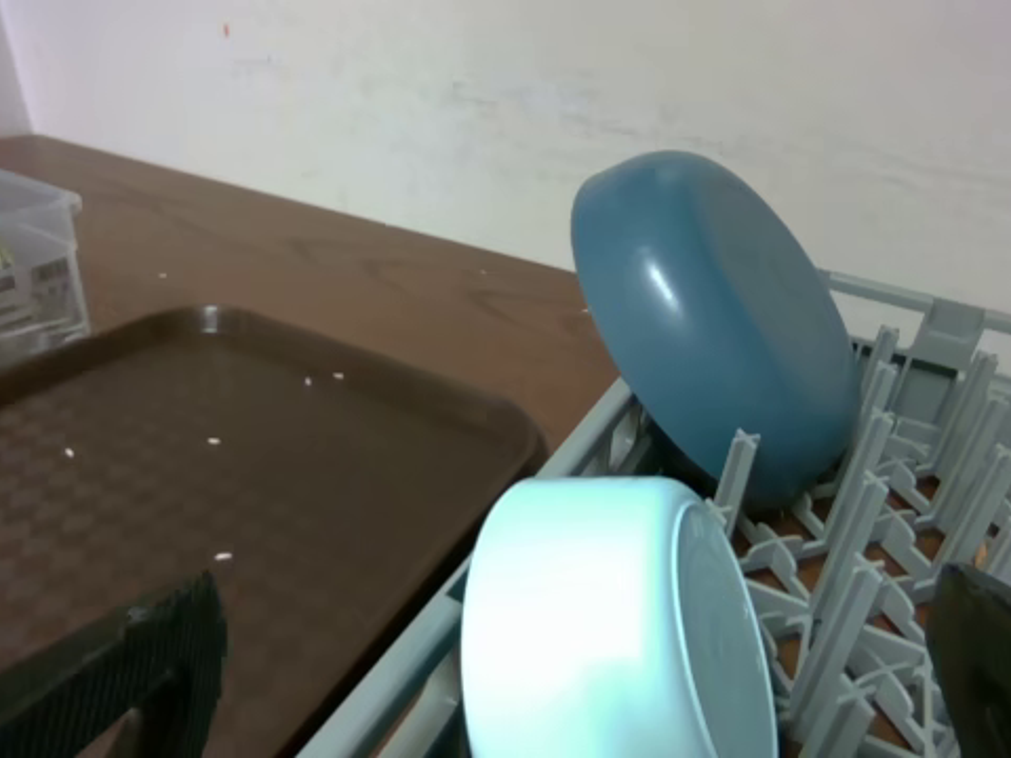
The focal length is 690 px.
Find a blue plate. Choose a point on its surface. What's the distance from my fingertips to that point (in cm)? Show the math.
Where the fingertips would meet: at (578, 627), depth ≈ 9.5 cm
Blue plate: at (717, 316), depth ≈ 28.8 cm
Ahead = object depth - fingertip depth = 28.8 - 9.5 = 19.3 cm
Right of the fingertips ≈ 5.8 cm
Down from the fingertips ≈ -6.0 cm
Distance = √(ahead² + right² + down²) = √(19.3² + 5.8² + (-6.0)²) = 21.0 cm
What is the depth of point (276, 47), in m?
0.680
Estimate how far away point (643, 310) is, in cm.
28.8
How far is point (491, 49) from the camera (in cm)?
59.7
